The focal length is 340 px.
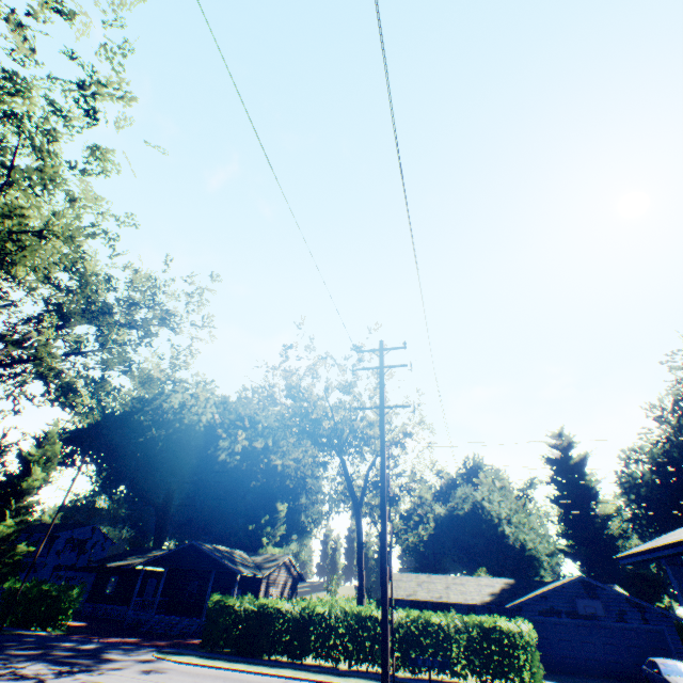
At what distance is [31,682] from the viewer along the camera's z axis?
13.5 m

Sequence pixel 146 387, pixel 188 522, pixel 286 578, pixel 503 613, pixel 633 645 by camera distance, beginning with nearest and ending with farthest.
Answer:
pixel 146 387 < pixel 633 645 < pixel 503 613 < pixel 286 578 < pixel 188 522

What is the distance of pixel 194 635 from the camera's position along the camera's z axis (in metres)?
28.2

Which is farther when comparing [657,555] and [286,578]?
[286,578]

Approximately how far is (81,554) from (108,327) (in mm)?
57025

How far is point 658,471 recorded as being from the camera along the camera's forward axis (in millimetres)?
37875

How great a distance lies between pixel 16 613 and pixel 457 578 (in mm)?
38918

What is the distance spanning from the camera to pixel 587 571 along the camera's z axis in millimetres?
41438

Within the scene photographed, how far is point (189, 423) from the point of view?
2371 inches

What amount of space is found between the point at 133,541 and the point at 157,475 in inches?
1261

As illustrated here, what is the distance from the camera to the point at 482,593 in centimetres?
3177

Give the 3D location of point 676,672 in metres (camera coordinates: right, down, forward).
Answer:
(17.59, 17.42, 17.95)

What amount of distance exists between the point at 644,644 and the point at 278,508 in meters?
48.1

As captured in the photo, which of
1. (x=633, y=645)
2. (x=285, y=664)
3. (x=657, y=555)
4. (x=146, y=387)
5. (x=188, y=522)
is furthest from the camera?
(x=188, y=522)

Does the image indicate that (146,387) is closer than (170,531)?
Yes

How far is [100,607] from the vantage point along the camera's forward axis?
118ft

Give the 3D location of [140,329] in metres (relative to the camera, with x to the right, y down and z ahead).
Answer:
(-11.60, -0.71, 19.69)

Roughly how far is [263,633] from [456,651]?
11612mm

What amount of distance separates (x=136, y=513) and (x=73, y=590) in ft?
153

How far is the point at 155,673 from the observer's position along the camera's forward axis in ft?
52.4

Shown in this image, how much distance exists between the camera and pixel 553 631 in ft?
82.6

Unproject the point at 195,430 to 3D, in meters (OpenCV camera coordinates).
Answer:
(-25.43, 15.56, 59.62)
